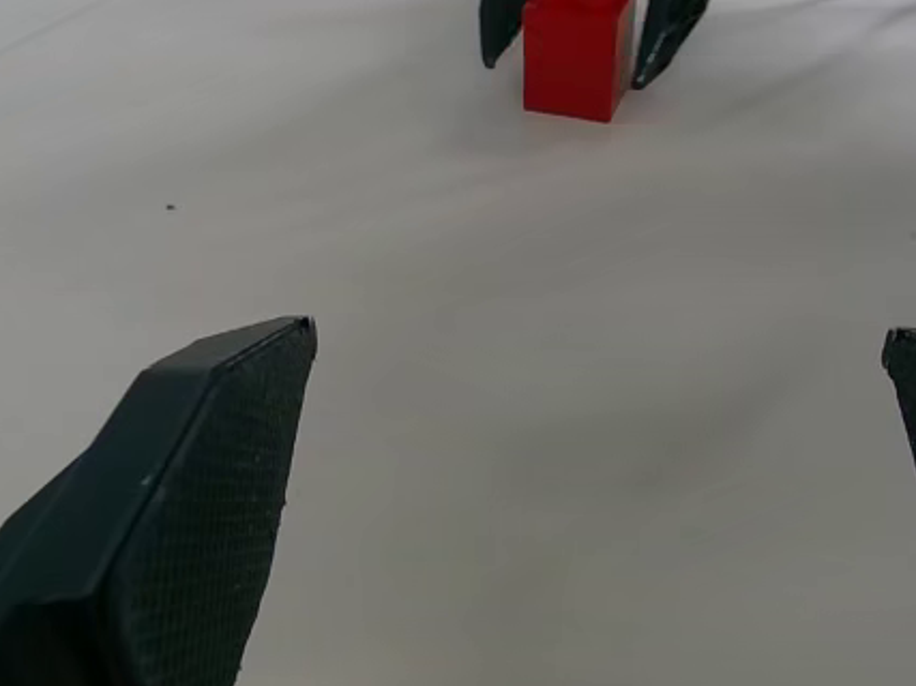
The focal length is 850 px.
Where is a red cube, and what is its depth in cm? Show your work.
Position in the image: (578, 18)
Endpoints: (524, 39), (631, 48)
Size in the image = √((631 - 524)² + (48 - 39)²) = 107 px
True size ≈ 3.7 cm
Distance from the camera = focal length · true size / size in the image = 850 · 3.7 / 107 = 29.4 cm
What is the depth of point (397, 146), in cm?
28.8
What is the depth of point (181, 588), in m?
0.07
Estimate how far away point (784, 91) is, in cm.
30.7
